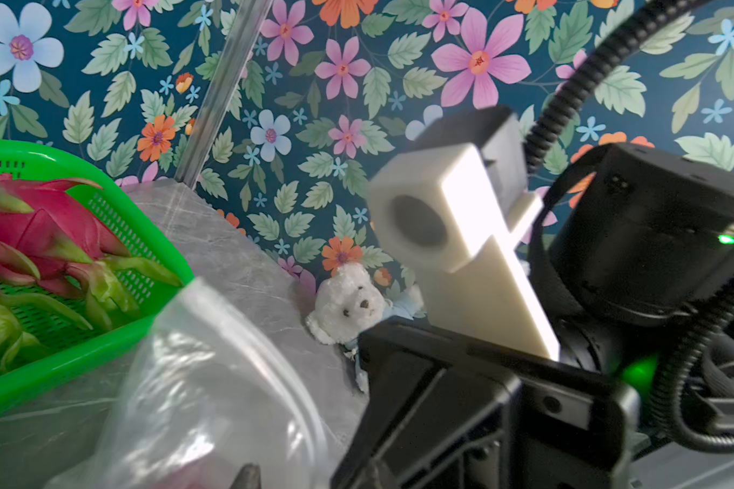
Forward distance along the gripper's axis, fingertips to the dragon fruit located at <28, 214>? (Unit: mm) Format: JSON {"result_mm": 262}
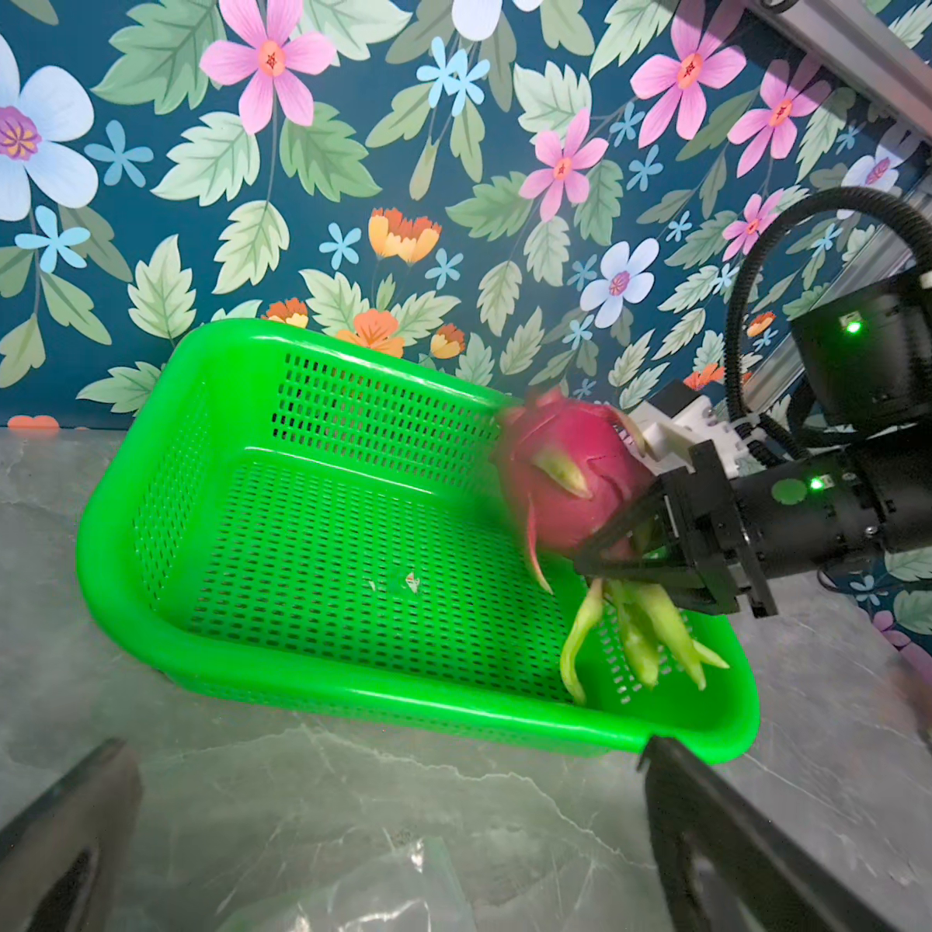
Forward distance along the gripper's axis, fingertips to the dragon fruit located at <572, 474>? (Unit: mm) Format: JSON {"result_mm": 236}
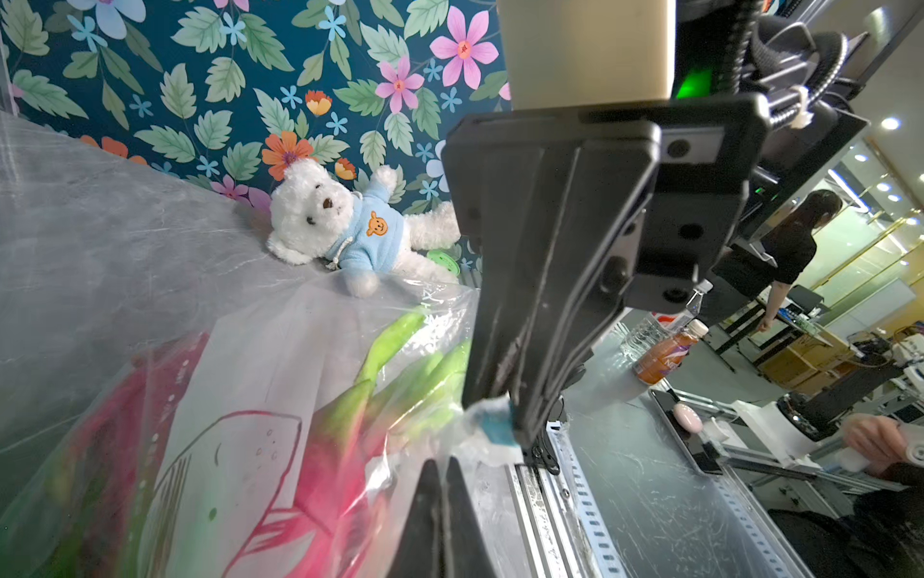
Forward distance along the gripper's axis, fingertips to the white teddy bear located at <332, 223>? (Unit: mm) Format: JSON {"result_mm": 391}
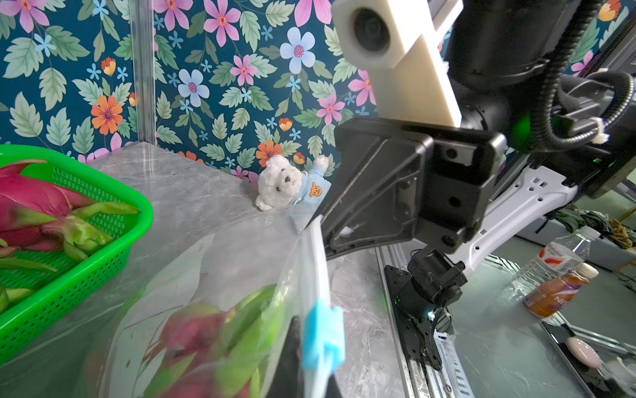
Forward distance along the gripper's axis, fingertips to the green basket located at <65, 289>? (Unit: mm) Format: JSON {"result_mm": 100}
